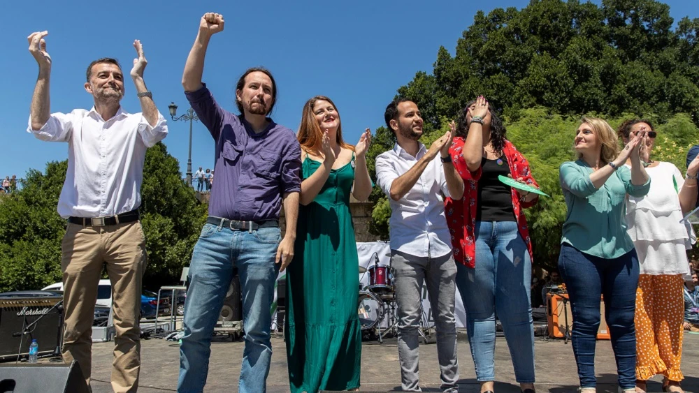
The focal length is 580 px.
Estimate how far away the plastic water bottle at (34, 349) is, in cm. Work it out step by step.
Opposite edges: (34, 339), (32, 363)
Physical span ≈ 29.4 cm
Span in pixels = √((34 - 32)² + (363 - 339)²) = 24 px
Depth = focal length × physical span / span in pixels = 580 × 29.4 / 24 = 710.5 cm
